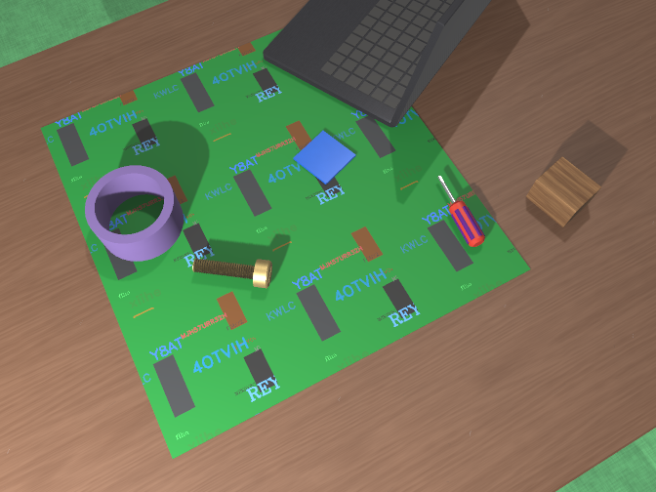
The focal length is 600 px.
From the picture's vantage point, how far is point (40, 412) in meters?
0.606

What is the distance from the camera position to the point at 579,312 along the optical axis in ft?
2.127

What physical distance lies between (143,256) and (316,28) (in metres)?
0.380

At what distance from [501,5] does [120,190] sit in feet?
1.857

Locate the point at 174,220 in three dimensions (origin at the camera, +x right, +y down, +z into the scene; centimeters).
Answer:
(-17.0, -2.9, 65.9)

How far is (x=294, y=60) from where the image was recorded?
777mm

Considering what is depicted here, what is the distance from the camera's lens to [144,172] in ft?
2.184

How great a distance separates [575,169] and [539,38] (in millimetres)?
231

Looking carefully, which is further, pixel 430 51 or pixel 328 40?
pixel 328 40

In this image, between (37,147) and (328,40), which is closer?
(37,147)

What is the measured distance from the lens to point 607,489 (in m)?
1.418

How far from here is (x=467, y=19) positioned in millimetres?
701

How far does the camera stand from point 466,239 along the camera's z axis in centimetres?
67.1

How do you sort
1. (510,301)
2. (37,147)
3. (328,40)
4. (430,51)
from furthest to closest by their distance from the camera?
(328,40) > (37,147) > (510,301) > (430,51)

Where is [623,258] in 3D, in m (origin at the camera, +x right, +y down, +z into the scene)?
(0.328, 0.014, 0.674)

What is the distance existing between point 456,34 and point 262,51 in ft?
0.841

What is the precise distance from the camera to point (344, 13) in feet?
2.656
